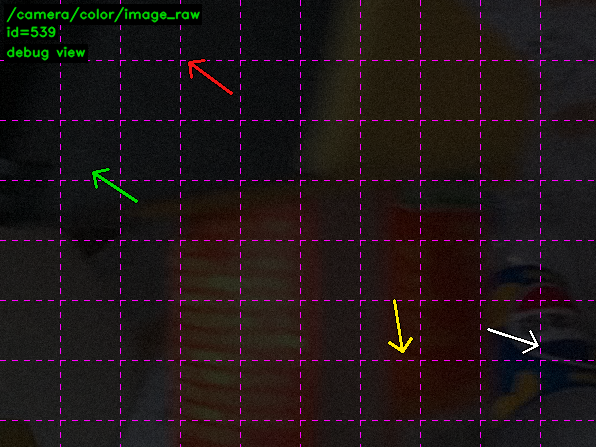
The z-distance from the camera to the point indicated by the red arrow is 12 cm.
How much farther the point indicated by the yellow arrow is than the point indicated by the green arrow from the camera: 2 cm.
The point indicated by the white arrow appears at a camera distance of 35 cm.
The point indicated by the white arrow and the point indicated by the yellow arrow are 22 cm apart.
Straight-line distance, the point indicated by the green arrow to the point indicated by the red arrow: 2 cm.
